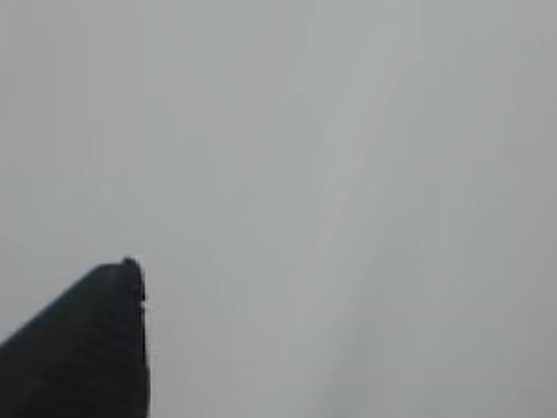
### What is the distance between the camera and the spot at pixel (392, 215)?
14.3 inches.

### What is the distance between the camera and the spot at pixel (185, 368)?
13.8 inches.

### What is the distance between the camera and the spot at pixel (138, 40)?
16.7 inches.

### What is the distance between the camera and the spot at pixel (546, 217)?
13.9 inches.

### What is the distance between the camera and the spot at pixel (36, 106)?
16.2 inches.

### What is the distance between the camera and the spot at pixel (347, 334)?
13.6 inches.

